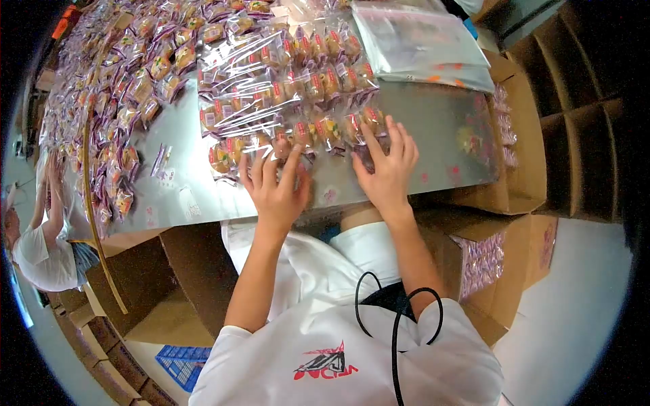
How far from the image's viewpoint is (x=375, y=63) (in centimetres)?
36.4

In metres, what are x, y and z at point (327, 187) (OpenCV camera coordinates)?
(0.014, -0.026, 0.404)

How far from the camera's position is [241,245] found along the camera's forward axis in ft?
1.545

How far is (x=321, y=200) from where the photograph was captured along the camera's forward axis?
405mm

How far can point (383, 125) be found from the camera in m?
0.339

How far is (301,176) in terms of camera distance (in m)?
0.351

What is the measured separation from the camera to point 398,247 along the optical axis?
367 millimetres

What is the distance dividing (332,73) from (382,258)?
416 mm

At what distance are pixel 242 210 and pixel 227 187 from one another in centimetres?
5.8

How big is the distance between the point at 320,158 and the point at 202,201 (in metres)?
0.264

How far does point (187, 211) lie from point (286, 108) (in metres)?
0.304

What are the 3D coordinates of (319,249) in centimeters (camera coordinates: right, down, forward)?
(-0.2, 11.2, 47.7)

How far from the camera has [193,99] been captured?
1.216 ft

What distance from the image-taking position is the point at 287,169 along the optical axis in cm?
30.4

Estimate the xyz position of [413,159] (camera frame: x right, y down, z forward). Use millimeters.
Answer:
(160, -72, 329)

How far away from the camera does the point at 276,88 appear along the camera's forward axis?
12.65 inches

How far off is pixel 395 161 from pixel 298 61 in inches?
9.94
